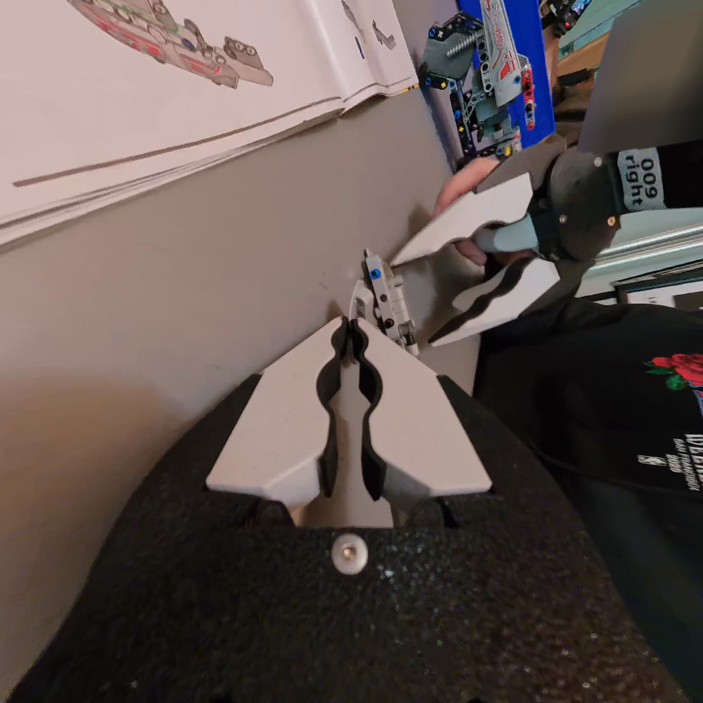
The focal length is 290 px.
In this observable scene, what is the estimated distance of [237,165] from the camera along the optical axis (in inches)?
4.98

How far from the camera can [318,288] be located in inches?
6.19

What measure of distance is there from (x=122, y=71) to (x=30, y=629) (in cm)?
15.6

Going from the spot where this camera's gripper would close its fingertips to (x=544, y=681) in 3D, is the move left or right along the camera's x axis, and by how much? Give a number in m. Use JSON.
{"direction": "right", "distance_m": 0.025}

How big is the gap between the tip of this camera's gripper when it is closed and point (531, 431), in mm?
269

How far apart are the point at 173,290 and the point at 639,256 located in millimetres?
4303

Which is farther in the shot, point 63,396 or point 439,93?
point 439,93

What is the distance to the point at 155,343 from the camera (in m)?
0.095

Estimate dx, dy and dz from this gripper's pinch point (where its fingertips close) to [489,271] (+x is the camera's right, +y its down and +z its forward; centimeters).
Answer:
(15.0, -7.3, 16.7)

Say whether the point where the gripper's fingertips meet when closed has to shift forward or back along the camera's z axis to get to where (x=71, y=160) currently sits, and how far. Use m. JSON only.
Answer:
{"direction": "back", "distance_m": 0.070}

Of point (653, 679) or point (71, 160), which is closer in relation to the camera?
point (653, 679)

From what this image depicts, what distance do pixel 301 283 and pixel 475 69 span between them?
508 mm

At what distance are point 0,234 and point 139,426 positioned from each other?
58mm

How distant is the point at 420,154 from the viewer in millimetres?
291

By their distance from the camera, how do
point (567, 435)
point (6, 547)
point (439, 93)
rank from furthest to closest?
point (439, 93)
point (567, 435)
point (6, 547)

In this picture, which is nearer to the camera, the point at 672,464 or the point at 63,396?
the point at 63,396

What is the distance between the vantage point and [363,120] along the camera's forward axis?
212 millimetres

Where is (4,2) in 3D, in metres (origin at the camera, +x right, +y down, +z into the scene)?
(-0.088, -0.089, 0.075)

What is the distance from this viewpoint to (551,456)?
0.961ft

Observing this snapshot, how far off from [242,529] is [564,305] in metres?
0.479

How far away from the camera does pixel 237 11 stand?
0.124 meters

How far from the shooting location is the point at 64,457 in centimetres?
7.6

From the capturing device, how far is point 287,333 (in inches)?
5.42

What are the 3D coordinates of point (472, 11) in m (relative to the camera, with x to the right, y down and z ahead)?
(0.200, -0.560, 0.487)

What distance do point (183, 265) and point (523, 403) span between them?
0.352 meters

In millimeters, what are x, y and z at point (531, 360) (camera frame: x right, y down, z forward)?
(222, 11, 363)

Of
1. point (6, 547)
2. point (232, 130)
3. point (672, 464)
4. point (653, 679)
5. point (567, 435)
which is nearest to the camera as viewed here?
point (653, 679)
